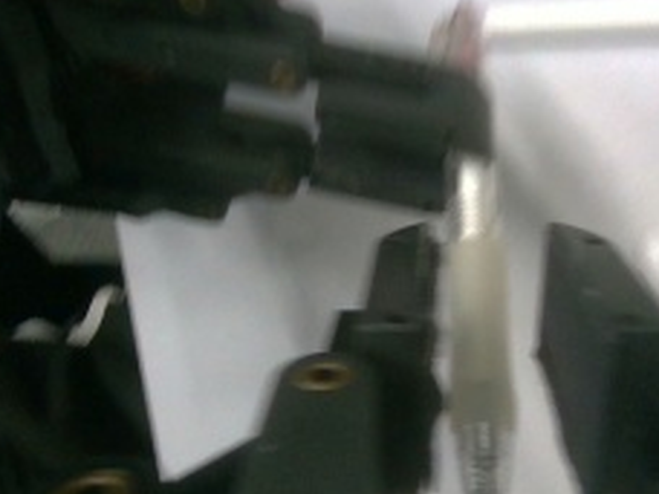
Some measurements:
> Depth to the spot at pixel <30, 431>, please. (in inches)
Maybe 9.7 inches.
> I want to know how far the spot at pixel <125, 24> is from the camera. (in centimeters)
Somewhere near 13.1 centimeters.
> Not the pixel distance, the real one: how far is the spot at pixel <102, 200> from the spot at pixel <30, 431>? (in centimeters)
12.1 centimeters or so.
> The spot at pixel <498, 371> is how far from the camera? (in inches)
3.3 inches, roughly.
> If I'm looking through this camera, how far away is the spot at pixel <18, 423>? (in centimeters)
24.7 centimeters from the camera.
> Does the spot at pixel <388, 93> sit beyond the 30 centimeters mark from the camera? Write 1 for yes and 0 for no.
0
